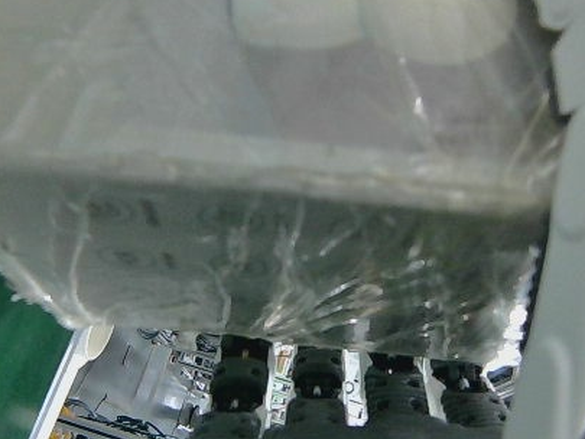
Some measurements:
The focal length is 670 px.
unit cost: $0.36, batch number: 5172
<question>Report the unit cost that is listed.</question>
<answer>The unit cost is $0.36.</answer>
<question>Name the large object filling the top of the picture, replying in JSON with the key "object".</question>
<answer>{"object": "box"}</answer>
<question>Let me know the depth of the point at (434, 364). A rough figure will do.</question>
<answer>~0.18 meters</answer>
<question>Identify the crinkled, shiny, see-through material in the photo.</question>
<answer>It is clear plastic wrapping.</answer>
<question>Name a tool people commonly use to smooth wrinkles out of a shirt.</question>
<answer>A clothes iron</answer>
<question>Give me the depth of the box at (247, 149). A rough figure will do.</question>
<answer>~0.08 meters</answer>
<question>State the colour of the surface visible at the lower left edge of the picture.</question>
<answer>The surface at the lower left edge is green.</answer>
